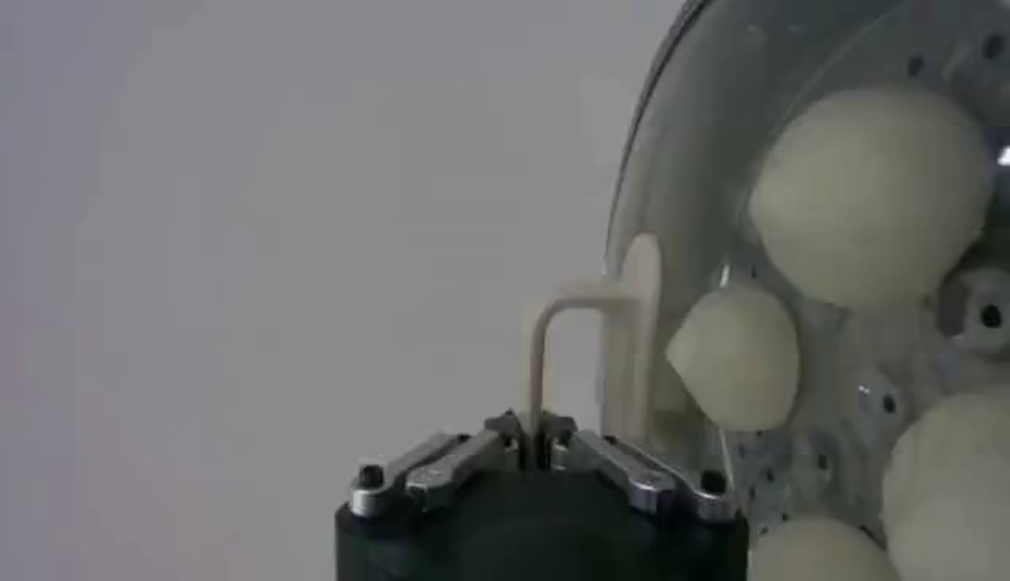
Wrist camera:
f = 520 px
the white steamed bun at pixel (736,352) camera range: 25.2 cm
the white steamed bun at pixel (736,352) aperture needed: 5.9 cm
